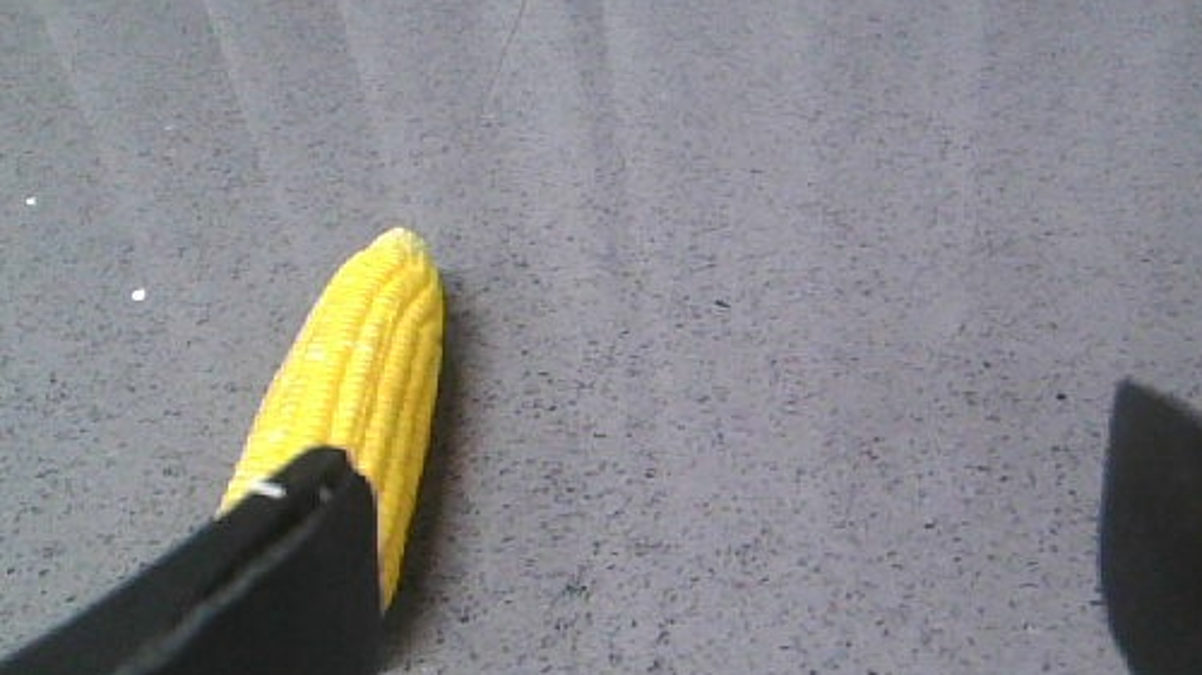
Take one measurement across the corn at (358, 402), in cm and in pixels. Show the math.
Real size ≈ 4.7 cm
Edge pixels: (279, 371), (429, 431)
Size in the image = sqrt((429 - 279)^2 + (431 - 371)^2) = 162 px
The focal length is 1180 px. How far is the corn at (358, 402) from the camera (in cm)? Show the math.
Distance = focal length * real size / size in the image = 1180 * 4.7 / 162 = 34.2 cm
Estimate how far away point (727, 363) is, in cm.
41.5
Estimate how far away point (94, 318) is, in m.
0.458
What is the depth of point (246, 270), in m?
0.481
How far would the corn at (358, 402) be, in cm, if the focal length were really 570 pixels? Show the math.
Distance = focal length * real size / size in the image = 570 * 4.7 / 162 = 16.5 cm
